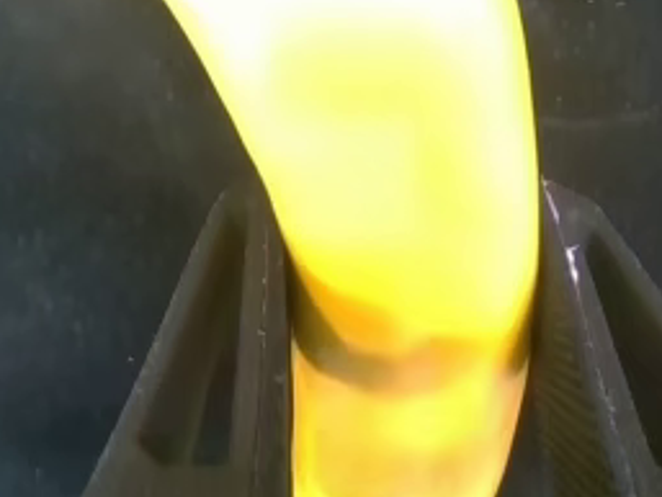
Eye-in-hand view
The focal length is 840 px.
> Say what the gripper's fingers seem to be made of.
The fingers seem to be made of dark plastic.
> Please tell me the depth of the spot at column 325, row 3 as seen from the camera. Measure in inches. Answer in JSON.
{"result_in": 3.5}
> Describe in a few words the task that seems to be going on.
Grasping a bright yellow object
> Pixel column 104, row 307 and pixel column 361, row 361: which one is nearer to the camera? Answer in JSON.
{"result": "pixel column 361, row 361"}
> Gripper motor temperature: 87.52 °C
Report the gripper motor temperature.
The gripper motor temperature is 87.52 °C.
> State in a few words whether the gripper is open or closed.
Open, with its fingers apart
